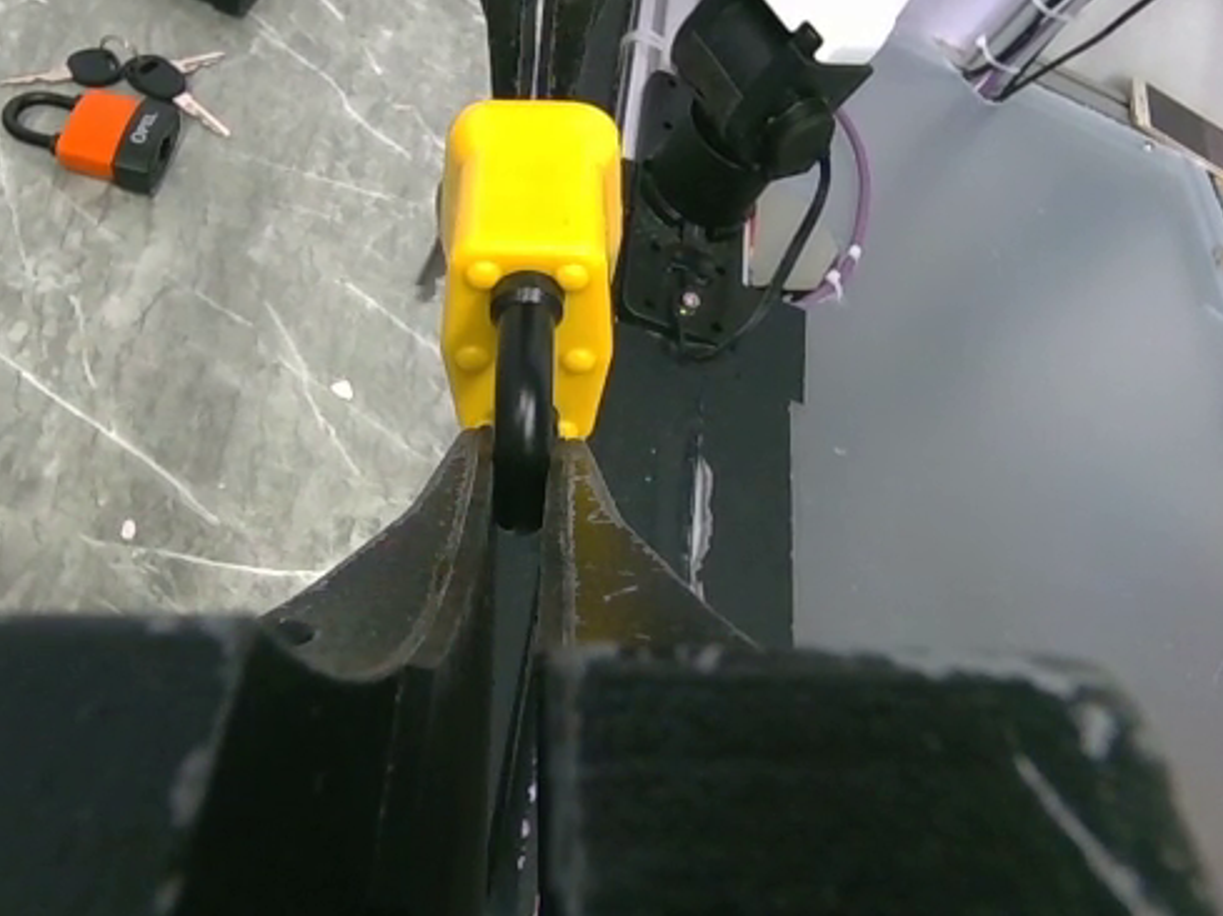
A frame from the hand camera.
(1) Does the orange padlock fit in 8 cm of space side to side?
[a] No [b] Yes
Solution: [b]
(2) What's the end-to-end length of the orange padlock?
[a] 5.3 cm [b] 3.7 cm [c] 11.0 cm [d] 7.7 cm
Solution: [d]
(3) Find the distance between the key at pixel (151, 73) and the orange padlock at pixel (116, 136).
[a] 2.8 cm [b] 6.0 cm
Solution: [b]
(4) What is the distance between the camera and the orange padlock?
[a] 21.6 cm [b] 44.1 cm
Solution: [b]
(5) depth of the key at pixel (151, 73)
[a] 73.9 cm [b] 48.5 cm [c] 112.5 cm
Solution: [b]
